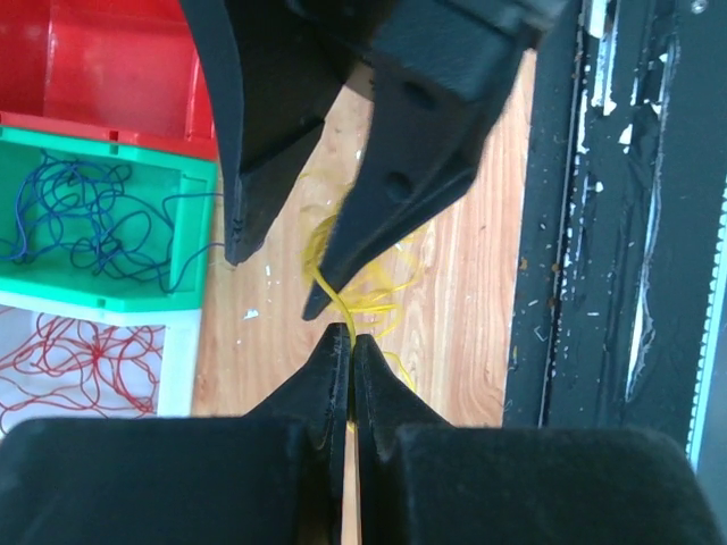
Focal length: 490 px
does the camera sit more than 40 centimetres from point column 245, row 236 no
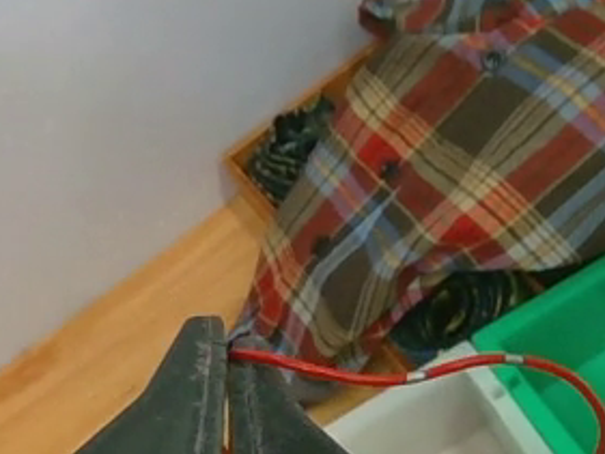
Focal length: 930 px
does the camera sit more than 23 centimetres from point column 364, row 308 yes
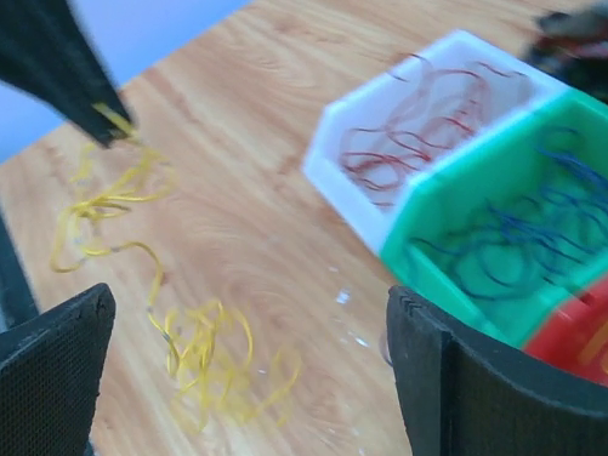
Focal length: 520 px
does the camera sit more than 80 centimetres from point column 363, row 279 no
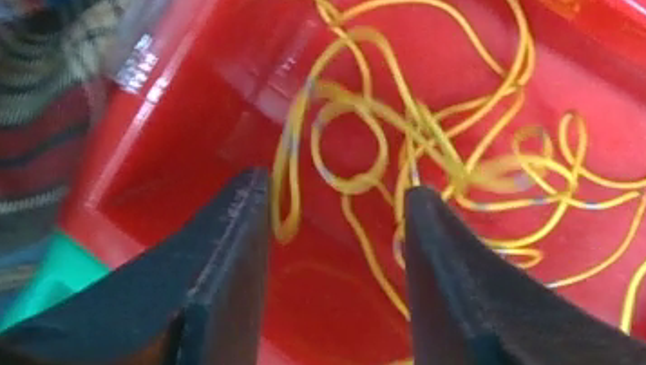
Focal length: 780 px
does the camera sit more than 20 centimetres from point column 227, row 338 no
